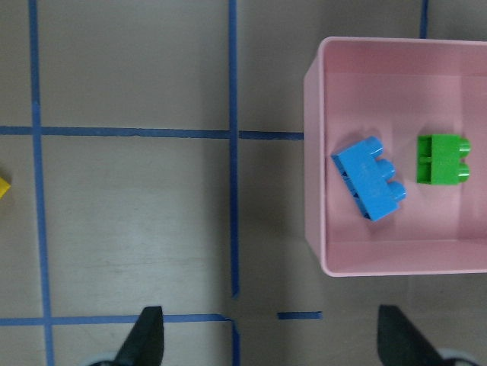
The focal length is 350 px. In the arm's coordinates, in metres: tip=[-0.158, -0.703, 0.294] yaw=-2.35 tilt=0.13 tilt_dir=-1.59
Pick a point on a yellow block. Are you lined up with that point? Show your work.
Yellow block: at (4, 186)
Going straight down, the gripper lands at: (235, 223)
Gap right in the picture ≈ -0.282 m
Gap up in the picture ≈ 0.055 m
Picture right, in the arm's axes = (cos(yaw), sin(yaw)) = (cos(-2.35), sin(-2.35)) = (-0.703, -0.711)
Picture up, in the arm's axes = (-sin(yaw), cos(yaw)) = (0.711, -0.703)
Move = gap right · picture right + gap up · picture up = -0.282 · (-0.703, -0.711) + 0.055 · (0.711, -0.703) = (0.237, 0.162) m
New position = tip + move = (-0.158, -0.703) + (0.237, 0.162) = (0.079, -0.541) m
Length of the move = √(0.237² + 0.162²) = 0.287 m
Lined up (within 0.02 m)? 0.287 ≥ 0.02, so no
